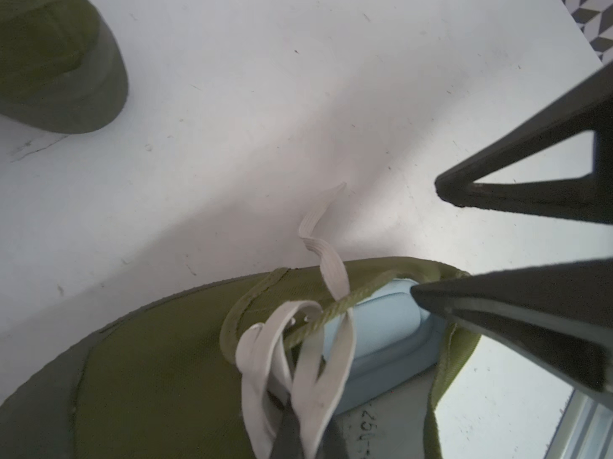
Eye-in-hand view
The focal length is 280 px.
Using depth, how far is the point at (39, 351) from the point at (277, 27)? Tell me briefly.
About 268mm, straight-line.
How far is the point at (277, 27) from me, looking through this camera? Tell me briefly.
Looks like 237mm.
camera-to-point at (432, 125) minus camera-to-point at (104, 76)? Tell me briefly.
About 144mm.
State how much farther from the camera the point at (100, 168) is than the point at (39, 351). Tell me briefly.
About 27mm.
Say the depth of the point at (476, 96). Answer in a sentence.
It's about 315mm away.
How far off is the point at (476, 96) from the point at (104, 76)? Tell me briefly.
Close to 338mm.
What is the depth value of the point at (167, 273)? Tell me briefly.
Around 169mm.
